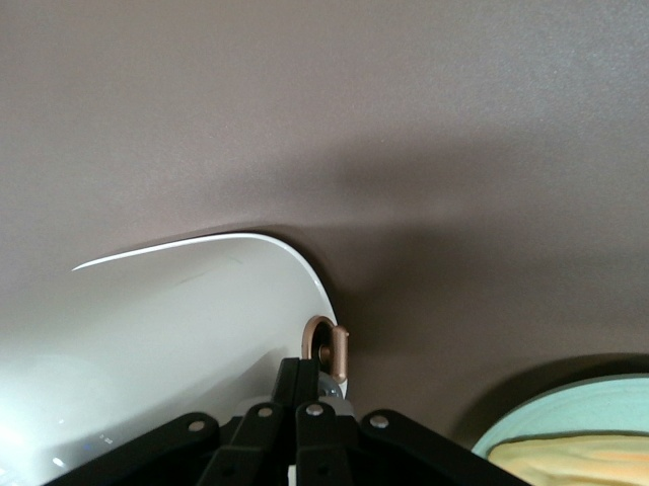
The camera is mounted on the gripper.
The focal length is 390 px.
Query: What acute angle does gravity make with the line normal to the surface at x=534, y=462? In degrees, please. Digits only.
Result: 71
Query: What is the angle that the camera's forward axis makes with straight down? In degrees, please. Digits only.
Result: 26
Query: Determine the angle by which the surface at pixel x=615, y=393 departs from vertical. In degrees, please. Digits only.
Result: 69
